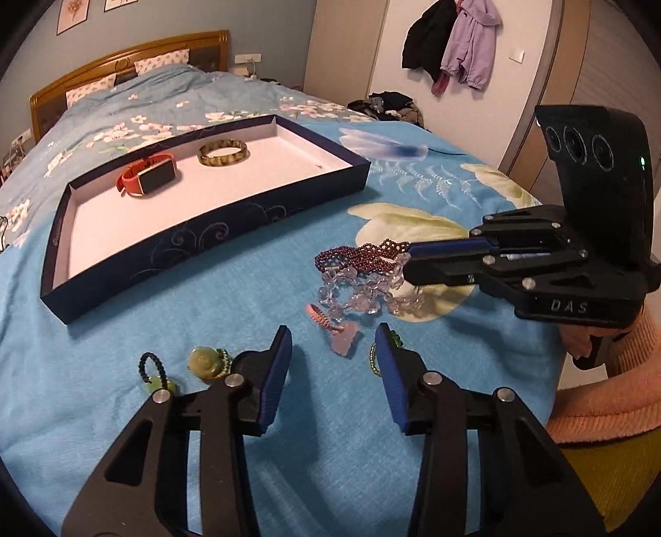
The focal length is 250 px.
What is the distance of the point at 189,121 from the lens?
0.613 meters

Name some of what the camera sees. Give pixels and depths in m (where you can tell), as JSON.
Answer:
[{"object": "clear crystal bracelet", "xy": [363, 295]}, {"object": "pink cord charm", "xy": [345, 340]}, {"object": "green snail charm", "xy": [204, 363], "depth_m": 0.107}]

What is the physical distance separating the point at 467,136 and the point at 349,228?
5.191 feet

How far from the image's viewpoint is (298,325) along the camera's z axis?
14.0 cm

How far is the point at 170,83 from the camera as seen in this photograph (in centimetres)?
103.3

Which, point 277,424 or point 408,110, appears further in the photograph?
point 408,110

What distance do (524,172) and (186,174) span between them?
5.362 feet

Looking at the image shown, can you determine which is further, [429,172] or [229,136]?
[429,172]

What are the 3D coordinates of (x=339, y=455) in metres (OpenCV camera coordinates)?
(0.003, 0.088, 0.095)

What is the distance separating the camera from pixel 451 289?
177 millimetres

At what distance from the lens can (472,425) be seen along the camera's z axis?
6.0cm

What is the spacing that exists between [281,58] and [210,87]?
4.306 feet

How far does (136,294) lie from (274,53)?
8.563 feet

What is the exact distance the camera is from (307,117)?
0.684 metres

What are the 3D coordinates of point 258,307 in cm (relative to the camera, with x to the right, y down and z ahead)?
(-4.4, 2.4, 14.4)

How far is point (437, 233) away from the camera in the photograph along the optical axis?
22.0 cm

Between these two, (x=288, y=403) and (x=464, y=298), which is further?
(x=464, y=298)

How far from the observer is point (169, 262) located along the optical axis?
0.481 ft
